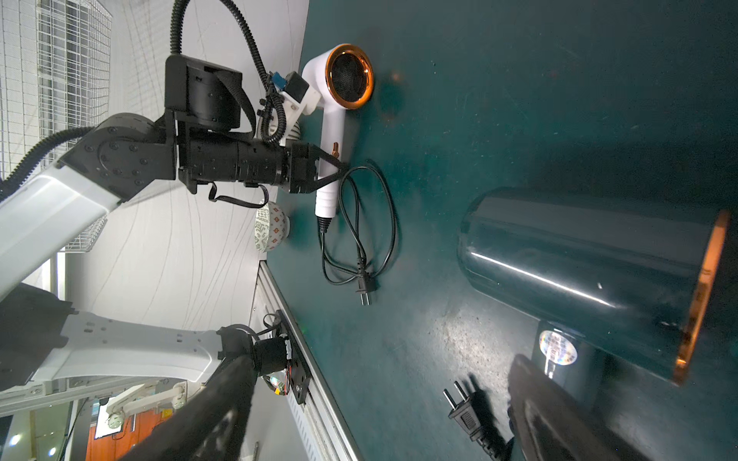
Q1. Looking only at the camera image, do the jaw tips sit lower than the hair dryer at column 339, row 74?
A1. Yes.

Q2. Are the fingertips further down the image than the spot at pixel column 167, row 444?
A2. No.

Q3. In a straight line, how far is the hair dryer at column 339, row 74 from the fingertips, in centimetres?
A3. About 36.1 centimetres.

